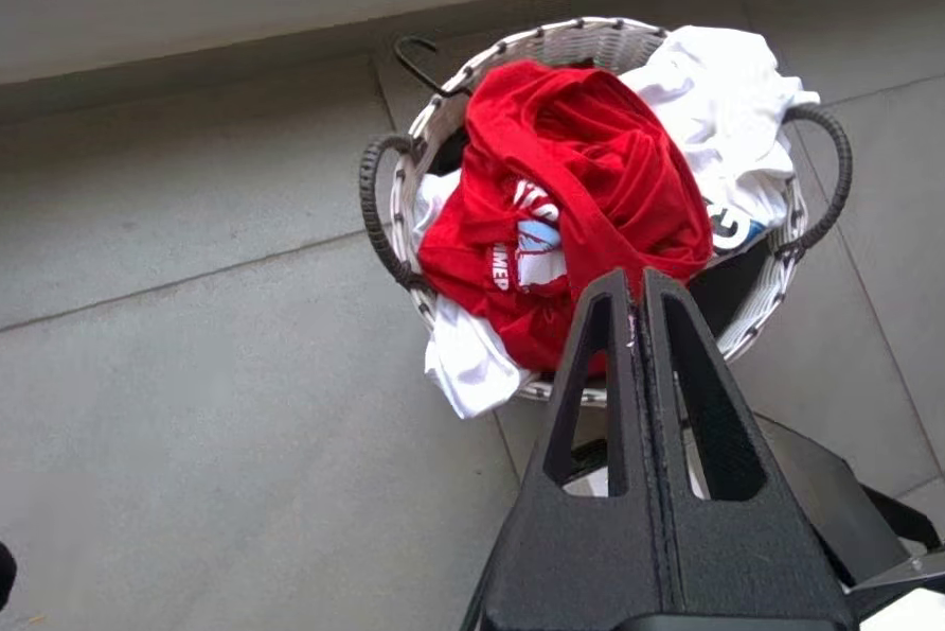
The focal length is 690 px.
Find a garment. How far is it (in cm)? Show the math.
Pixel: (714, 90)
Opposite edges: (687, 26), (787, 212)
Apparent span = √((787 - 687)² + (212 - 26)²) = 211 px
True span ≈ 20.1 cm
Depth = focal length × true span / apparent span = 690 × 20.1 / 211 = 65.7 cm
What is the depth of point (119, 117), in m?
0.853
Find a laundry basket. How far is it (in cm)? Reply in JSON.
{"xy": [606, 42], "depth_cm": 65.9}
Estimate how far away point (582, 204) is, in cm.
50.3
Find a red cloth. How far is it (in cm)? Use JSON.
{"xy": [564, 129], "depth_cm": 60.4}
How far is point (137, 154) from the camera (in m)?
0.852
